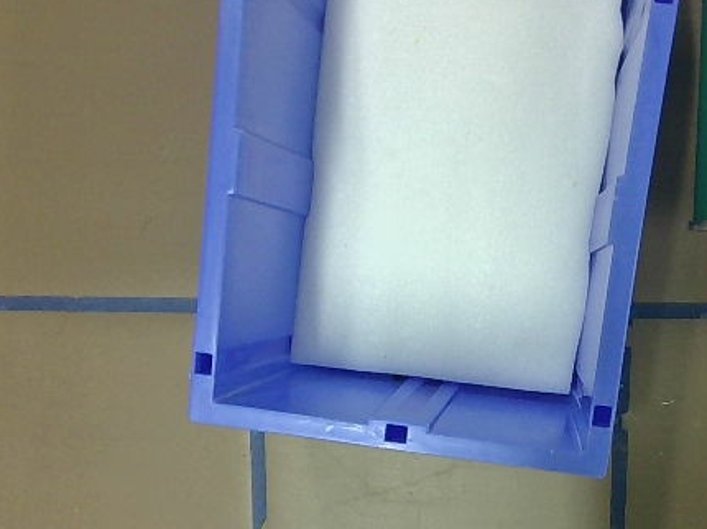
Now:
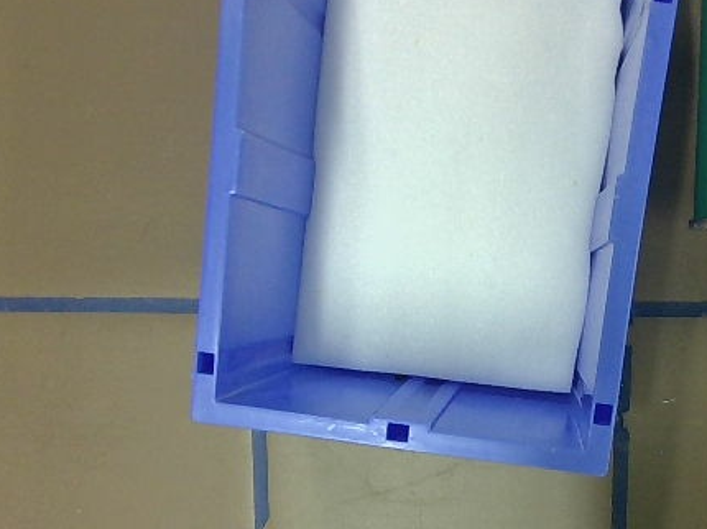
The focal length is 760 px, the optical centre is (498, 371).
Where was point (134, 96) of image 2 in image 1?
[132, 94]
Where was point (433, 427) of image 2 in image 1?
[431, 429]
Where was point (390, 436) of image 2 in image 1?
[389, 437]
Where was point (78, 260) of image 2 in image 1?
[76, 259]
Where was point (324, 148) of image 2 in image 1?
[323, 148]
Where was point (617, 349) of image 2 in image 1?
[616, 350]
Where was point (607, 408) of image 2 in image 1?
[606, 409]
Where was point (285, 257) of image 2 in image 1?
[283, 257]
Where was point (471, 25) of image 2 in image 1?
[470, 25]
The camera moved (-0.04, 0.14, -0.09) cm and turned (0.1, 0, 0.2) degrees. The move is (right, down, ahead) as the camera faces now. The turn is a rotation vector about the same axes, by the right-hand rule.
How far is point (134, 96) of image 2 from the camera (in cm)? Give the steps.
Same point in image 1: (132, 94)
Lens distortion: small
Without the rotation = (132, 94) rotated by (-0.1, 0, -0.2) degrees = (131, 97)
Disparity in x = 131 − 134 = -3 px, too small to triangulate
Depth ≈ 48.5 cm
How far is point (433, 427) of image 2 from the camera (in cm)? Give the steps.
Same point in image 1: (431, 429)
Lens distortion: small
Without the rotation = (431, 429) rotated by (-0.1, 0, -0.2) degrees = (431, 431)
Disparity in y = 431 − 427 = 4 px, too small to triangulate
Depth ≈ 37.1 cm
